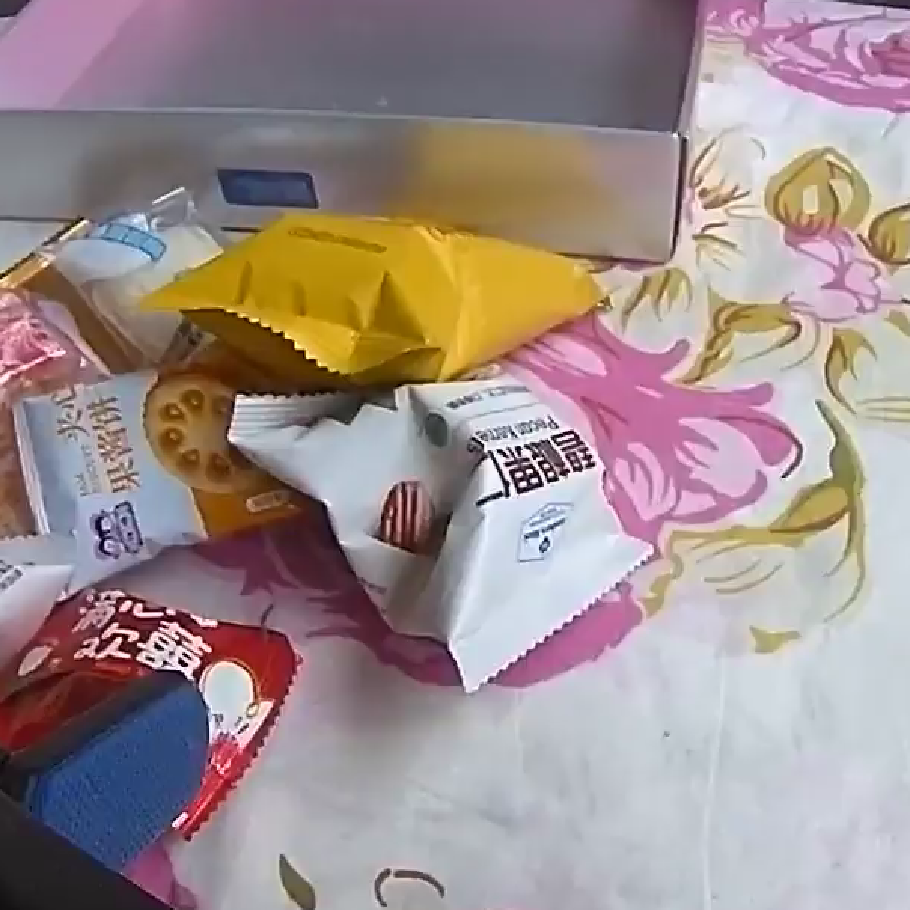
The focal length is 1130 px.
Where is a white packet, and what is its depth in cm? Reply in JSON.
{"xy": [469, 511], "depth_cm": 21.5}
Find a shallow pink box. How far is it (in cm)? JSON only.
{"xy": [443, 48], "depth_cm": 41.3}
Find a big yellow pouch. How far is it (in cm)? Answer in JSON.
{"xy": [360, 300], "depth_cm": 22.7}
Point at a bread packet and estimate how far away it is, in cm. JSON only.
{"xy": [134, 470], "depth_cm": 24.4}
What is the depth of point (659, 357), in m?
0.309
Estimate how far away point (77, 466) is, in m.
0.243
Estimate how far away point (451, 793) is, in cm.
22.4
